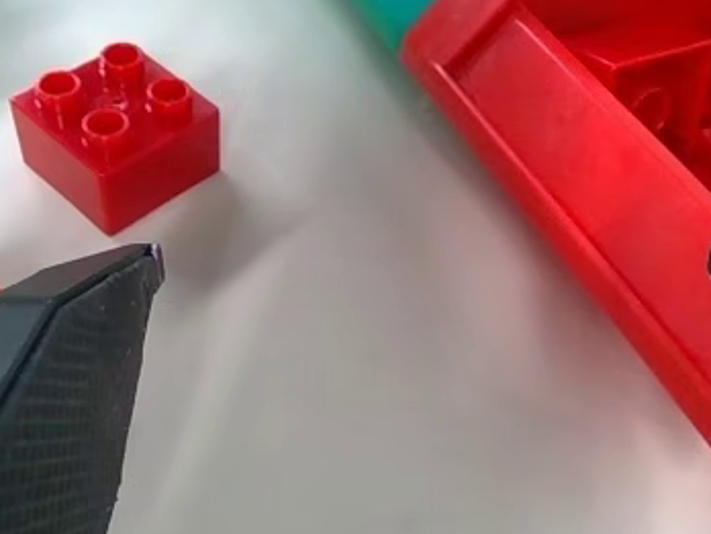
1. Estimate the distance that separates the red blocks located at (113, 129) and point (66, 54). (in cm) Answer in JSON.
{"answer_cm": 5.0}
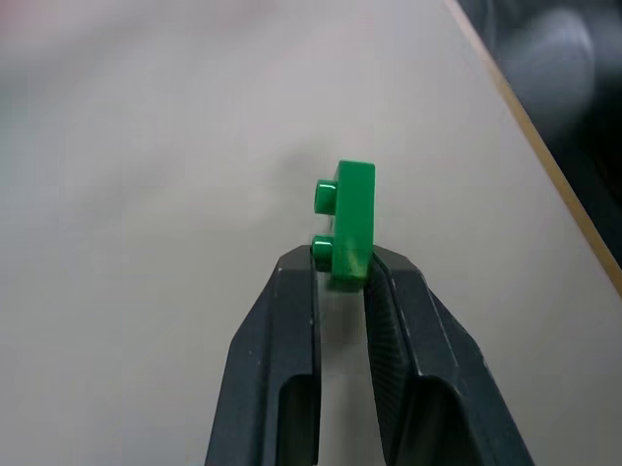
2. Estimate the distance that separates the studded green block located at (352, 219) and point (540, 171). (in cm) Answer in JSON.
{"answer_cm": 7.0}
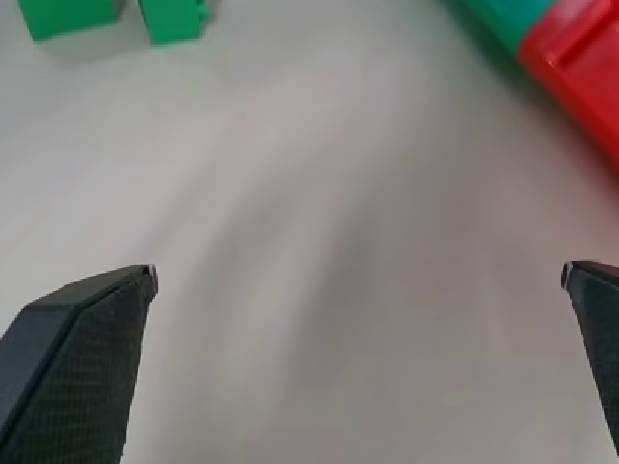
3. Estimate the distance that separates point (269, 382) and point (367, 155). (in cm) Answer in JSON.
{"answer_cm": 8.1}
